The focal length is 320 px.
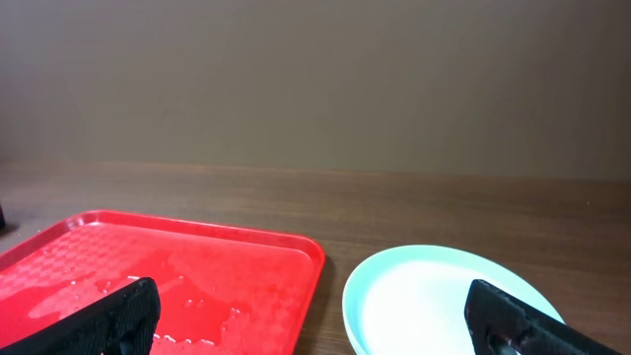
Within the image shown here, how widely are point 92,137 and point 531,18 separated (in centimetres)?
88.4

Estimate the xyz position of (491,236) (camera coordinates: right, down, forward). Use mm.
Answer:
(238, 79, 423)

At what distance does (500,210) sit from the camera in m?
0.48

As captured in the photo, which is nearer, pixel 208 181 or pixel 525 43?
pixel 525 43

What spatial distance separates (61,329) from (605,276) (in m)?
0.47

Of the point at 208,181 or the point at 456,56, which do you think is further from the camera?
the point at 208,181

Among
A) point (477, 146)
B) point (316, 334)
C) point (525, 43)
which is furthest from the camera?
point (477, 146)

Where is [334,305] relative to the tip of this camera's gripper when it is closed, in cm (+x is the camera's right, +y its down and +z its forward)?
(2.3, 9.8, 23.5)

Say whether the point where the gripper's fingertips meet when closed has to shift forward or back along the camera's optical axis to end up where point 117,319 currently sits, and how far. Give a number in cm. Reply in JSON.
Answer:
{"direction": "back", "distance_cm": 2.0}

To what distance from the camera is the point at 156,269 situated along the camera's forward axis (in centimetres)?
38.4

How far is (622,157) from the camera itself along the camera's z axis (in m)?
0.53

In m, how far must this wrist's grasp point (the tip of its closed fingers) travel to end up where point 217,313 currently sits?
0.27

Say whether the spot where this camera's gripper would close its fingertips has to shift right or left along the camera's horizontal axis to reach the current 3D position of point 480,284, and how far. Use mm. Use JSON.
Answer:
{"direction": "right", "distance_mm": 47}

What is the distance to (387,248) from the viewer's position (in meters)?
0.41

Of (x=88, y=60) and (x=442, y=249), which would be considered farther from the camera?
(x=88, y=60)

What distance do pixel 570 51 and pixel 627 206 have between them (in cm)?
24.7

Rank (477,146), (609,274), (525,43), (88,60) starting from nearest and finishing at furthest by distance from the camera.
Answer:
(609,274) → (525,43) → (477,146) → (88,60)

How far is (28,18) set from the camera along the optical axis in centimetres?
63.2

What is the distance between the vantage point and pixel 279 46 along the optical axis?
22.08 inches

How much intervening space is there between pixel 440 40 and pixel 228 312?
493 millimetres

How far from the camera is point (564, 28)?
0.47 meters

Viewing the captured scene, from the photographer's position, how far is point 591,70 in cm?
48.4

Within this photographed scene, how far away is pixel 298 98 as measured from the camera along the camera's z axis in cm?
59.4

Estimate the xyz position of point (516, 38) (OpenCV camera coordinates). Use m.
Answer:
(0.312, -0.211, 0.486)

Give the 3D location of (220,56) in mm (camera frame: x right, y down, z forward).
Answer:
(-170, -221, 590)

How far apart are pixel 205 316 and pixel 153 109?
0.50 m

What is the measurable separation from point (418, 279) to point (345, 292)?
0.09 metres
